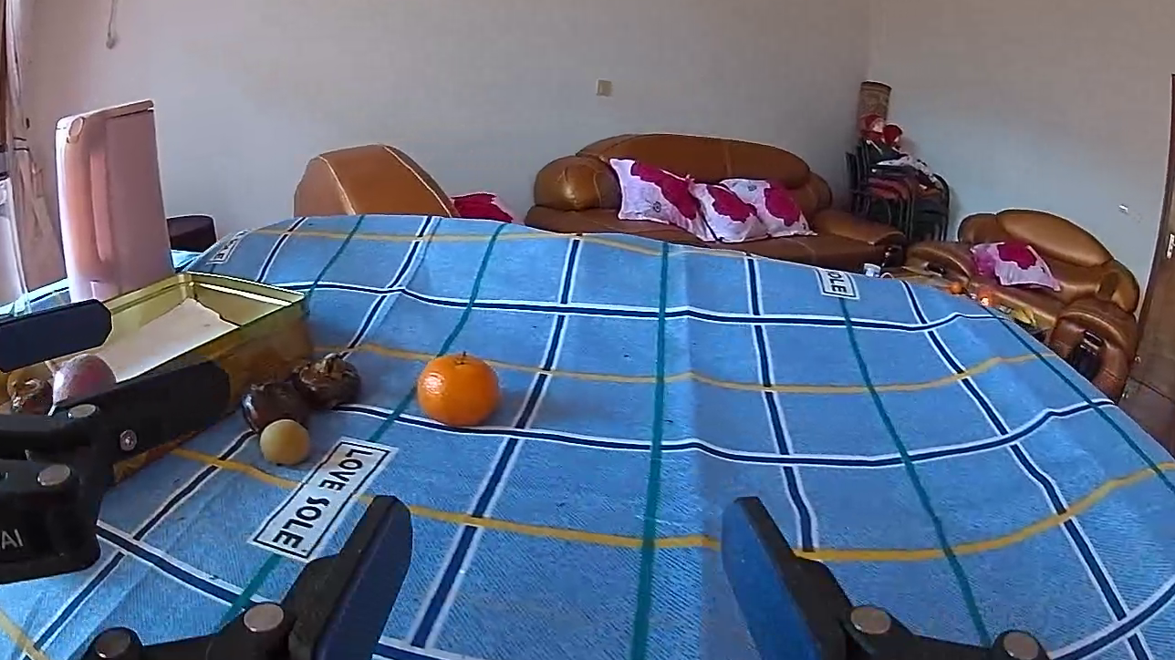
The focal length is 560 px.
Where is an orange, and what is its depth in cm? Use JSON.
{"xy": [457, 391], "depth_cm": 31.1}
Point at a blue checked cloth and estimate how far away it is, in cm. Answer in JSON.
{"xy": [969, 486], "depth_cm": 25.0}
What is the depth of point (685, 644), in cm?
18.2
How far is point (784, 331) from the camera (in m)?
0.41
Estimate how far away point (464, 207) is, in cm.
209.1
